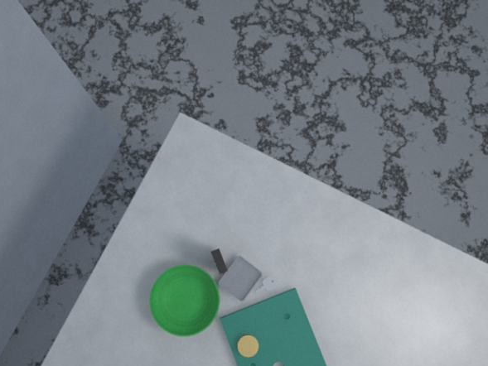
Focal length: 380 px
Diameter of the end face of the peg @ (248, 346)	3.8 centimetres
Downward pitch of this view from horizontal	78 degrees
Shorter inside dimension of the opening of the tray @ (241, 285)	5.4 centimetres
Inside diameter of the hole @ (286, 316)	1.1 centimetres
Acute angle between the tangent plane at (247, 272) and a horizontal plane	0 degrees
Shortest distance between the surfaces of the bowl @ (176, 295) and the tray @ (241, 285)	1.4 centimetres
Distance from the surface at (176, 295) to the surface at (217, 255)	13.0 centimetres
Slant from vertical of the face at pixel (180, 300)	90 degrees
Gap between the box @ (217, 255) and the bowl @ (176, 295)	1.5 centimetres
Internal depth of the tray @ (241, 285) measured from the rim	0.8 centimetres
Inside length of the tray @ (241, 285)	6.2 centimetres
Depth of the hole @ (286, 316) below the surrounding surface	0.5 centimetres
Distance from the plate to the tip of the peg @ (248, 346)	0.8 centimetres
